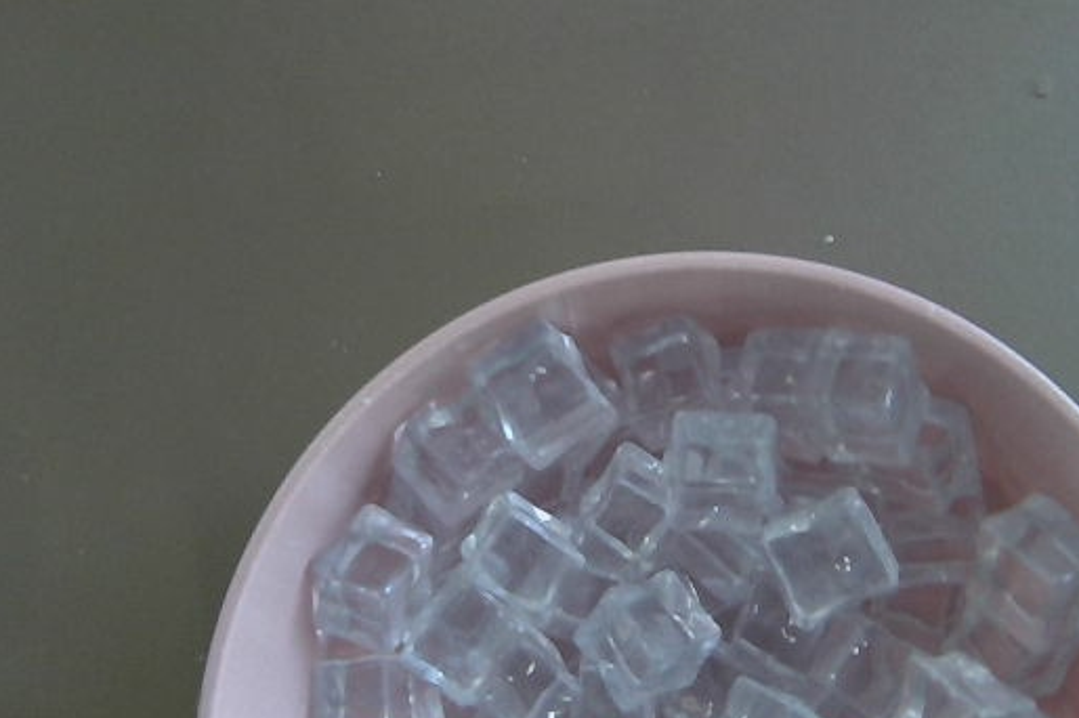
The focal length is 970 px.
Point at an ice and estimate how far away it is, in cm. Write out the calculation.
Position in the image: (368, 702)
Opposite edges: (311, 704), (439, 704)
Apparent span = 439 - 311 = 128 px
Real span ≈ 3.0 cm
Depth = focal length * real span / apparent span = 970 * 3.0 / 128 = 22.7 cm
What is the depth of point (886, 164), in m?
0.295
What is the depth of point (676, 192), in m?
0.294
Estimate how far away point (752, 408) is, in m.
0.220
